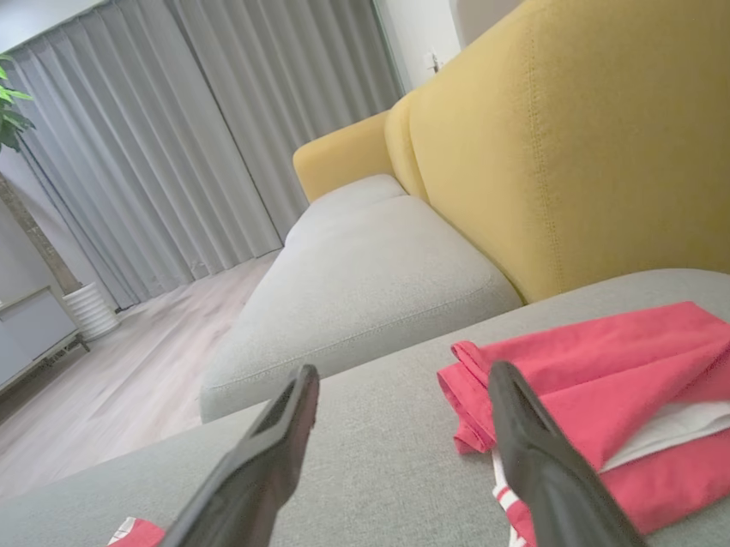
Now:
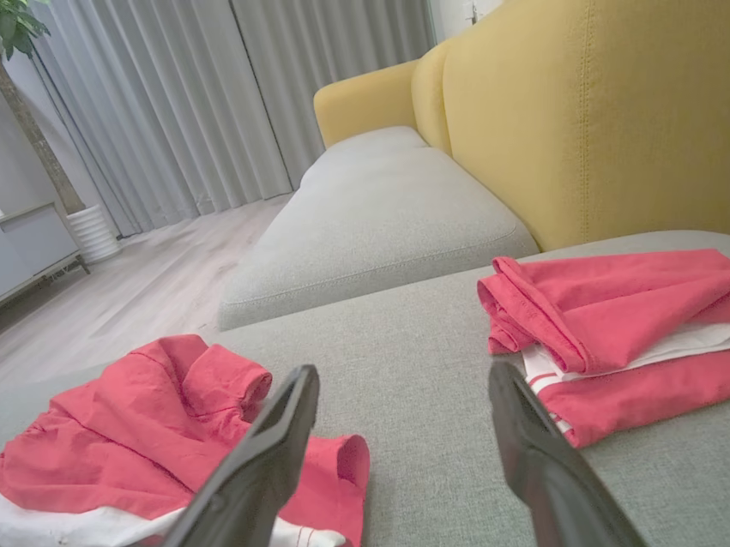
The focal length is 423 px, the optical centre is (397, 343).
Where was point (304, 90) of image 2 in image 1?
[283, 149]
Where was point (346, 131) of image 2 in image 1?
[327, 186]
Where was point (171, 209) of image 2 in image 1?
[166, 277]
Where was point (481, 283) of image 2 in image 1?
[440, 374]
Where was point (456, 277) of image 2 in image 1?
[429, 347]
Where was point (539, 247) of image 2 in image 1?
[519, 294]
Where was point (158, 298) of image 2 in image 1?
[155, 371]
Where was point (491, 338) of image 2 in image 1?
[457, 437]
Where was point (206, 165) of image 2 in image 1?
[196, 232]
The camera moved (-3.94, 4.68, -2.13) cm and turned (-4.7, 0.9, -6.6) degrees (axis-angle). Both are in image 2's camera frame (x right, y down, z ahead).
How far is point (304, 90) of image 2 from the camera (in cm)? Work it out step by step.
In image 1: (283, 149)
Lens distortion: small
Corrected for the turn = (283, 149) rotated by (4.7, -0.9, 6.6) degrees = (297, 91)
Shift in x = 297 − 304 = -7 px, too small to triangulate
Depth ≈ 337.6 cm
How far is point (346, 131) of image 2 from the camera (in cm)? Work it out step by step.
In image 1: (327, 186)
Lens distortion: small
Corrected for the turn = (327, 186) rotated by (4.7, -0.9, 6.6) degrees = (339, 137)
Shift in x = 339 − 346 = -7 px, too small to triangulate
Depth ≈ 273.5 cm
